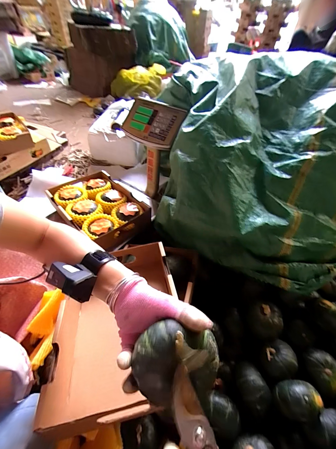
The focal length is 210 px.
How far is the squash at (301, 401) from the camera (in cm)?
38.6
